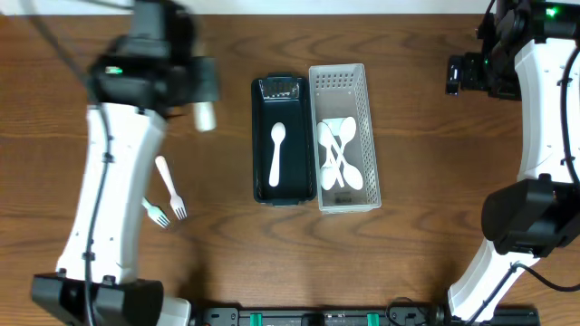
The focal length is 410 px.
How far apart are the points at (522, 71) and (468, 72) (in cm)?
16.8
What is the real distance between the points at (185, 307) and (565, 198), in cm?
56.8
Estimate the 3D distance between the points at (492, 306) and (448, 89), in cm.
36.0
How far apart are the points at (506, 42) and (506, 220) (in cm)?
24.0
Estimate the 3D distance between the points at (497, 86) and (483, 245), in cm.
26.3
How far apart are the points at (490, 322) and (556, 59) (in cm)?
42.3
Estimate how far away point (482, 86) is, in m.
0.685
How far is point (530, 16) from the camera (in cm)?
50.8
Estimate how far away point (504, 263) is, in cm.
55.4
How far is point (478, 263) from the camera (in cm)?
60.9
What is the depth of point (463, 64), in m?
0.700
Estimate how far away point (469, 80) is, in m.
0.689
